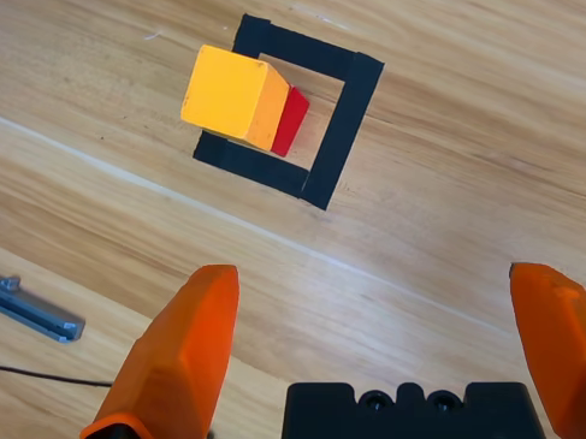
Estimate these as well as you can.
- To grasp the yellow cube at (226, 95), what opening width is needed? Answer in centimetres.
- roughly 5.0 cm
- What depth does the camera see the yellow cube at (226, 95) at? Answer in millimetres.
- roughly 238 mm
